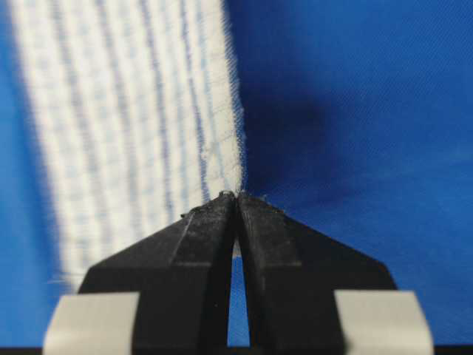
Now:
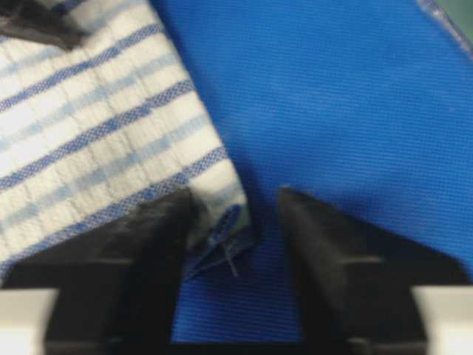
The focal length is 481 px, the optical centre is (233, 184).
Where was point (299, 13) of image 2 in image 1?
out of view
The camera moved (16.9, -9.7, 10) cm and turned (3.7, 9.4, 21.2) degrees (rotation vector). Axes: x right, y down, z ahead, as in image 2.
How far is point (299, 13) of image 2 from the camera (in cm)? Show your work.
In image 1: out of view, so can't triangulate
Depth ≈ 17.7 cm
